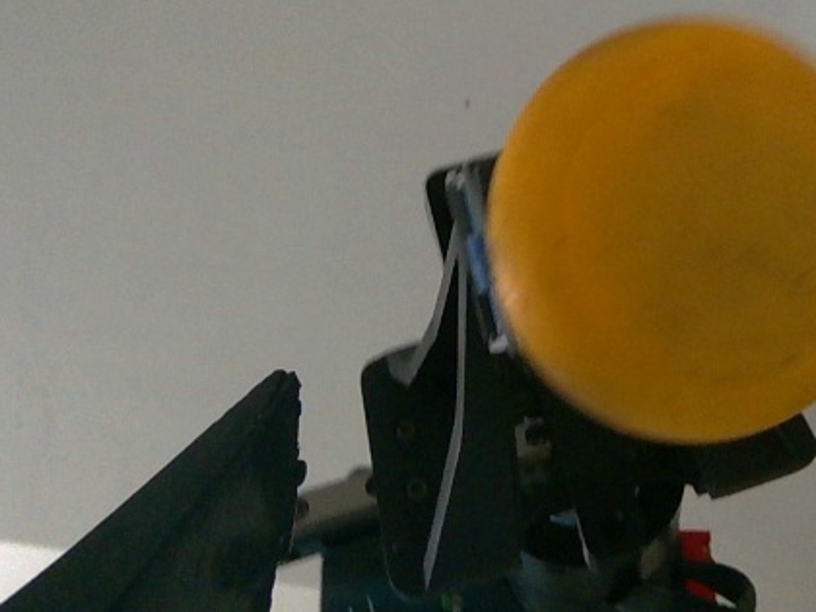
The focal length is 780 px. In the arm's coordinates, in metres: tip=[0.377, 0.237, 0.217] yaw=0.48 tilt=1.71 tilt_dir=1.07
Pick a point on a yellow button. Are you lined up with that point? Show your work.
Yellow button: pixel (690, 218)
Going straight down, the gripper lands: right of the picture
Error right in the picture ≈ 0.009 m (measured parallel to the ground, though from here the point appears left of the landing spot)
Error up in the picture ≈ -0.033 m
Picture right, in the arm's axes = (cos(yaw), sin(yaw)) = (cos(0.48), sin(0.48)) = (0.887, 0.462)
Picture up, in the arm's axes = (-sin(yaw), cos(yaw)) = (-0.462, 0.887)
Move = error right × picture right + error up × picture up = 0.009 × (0.887, 0.462) + (-0.033) × (-0.462, 0.887) = (0.023, -0.025) m
Goal = tip + move = (0.377, 0.237) + (0.023, -0.025) = (0.400, 0.212) m
Distance to move = √(0.023² + (-0.025)²) = 0.034 m
Lined up (within 0.02 m)? 0.034 ≥ 0.02, so no
